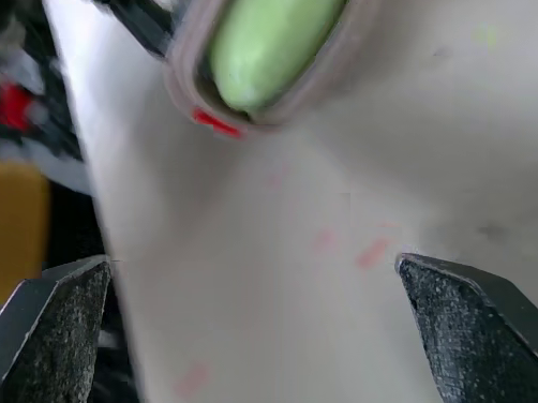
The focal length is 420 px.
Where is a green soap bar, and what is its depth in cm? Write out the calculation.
Pixel: (273, 29)
Edges: (225, 16), (312, 57)
Size in the image = sqrt((312 - 225)**2 + (57 - 16)**2) = 96 px
Physical size ~ 2.5 cm
Distance = focal length * physical size / size in the image = 420 * 2.5 / 96 = 10.9 cm
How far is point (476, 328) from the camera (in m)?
0.071
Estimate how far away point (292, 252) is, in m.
0.139
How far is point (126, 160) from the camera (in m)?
0.273
